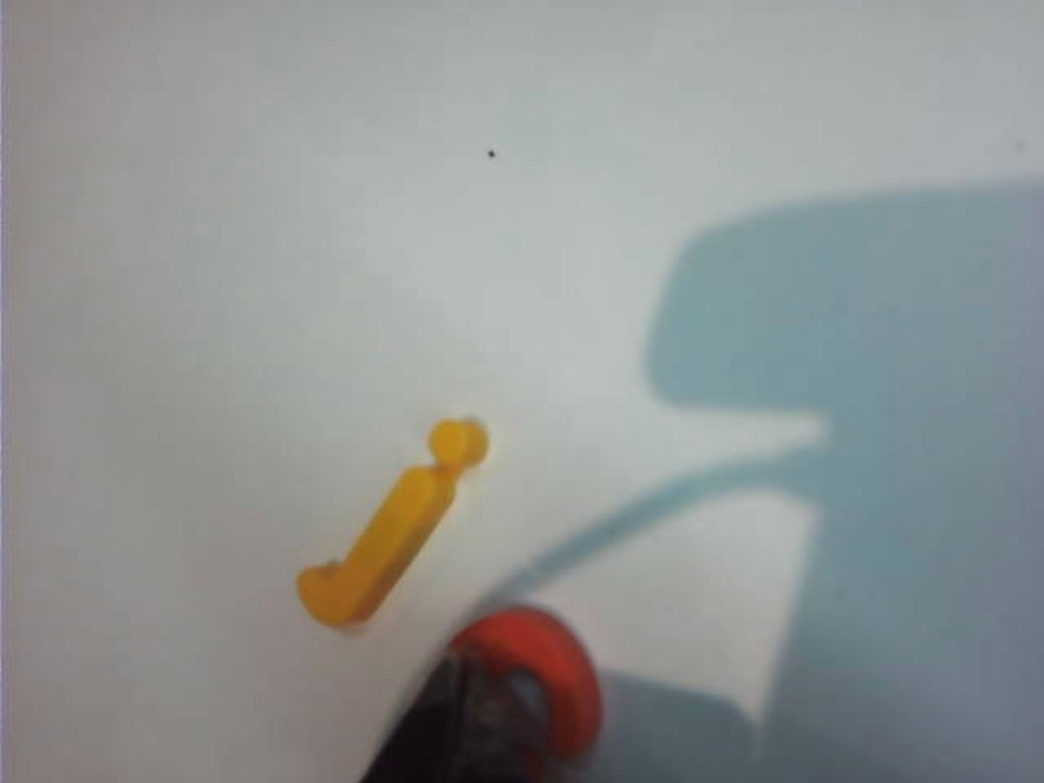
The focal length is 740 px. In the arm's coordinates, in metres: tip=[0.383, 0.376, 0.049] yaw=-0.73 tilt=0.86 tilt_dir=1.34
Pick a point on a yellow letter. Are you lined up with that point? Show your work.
Yellow letter: pixel (389, 529)
Going straight down, the gripper lands at: (482, 671)
Error right in the picture: about -0.018 m
Error up in the picture: about 0.019 m
Picture right, in the arm's axes = (cos(yaw), sin(yaw)) = (cos(-0.73), sin(-0.73)) = (0.745, -0.667)
Picture up, in the arm's axes = (-sin(yaw), cos(yaw)) = (0.667, 0.745)
Move = error right * picture right + error up * picture up = -0.018 * (0.745, -0.667) + 0.019 * (0.667, 0.745) = (-0.001, 0.026) m
New position = tip + move = (0.383, 0.376) + (-0.001, 0.026) = (0.382, 0.402) m
Length of the move = sqrt((-0.001)^2 + 0.026^2) = 0.026 m
Lined up (within 0.02 m)? 0.026 >= 0.02, so no
